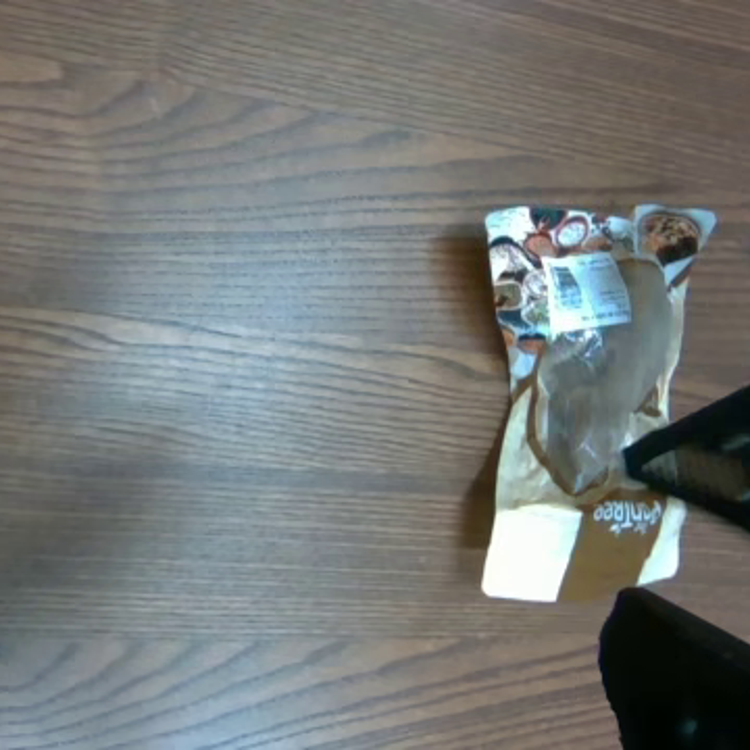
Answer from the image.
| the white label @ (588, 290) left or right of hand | right |
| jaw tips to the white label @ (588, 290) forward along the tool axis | 27.8 cm |
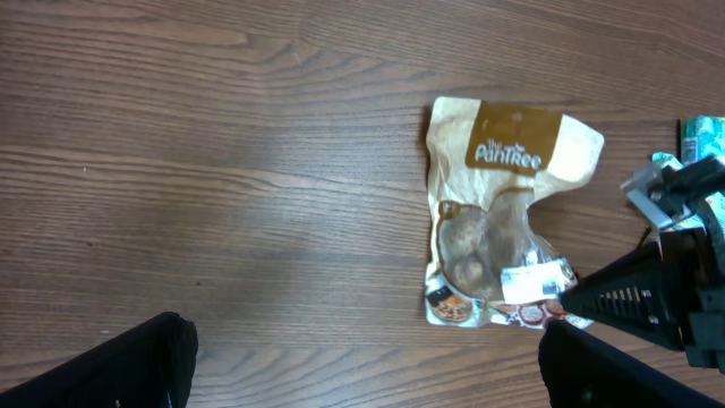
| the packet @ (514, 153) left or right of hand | right |
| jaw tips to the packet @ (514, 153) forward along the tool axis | 24.2 cm |
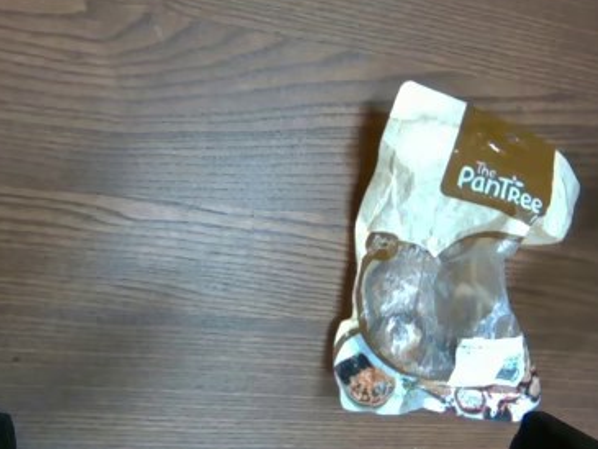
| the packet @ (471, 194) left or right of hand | right |
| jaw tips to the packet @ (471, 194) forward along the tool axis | 23.6 cm |
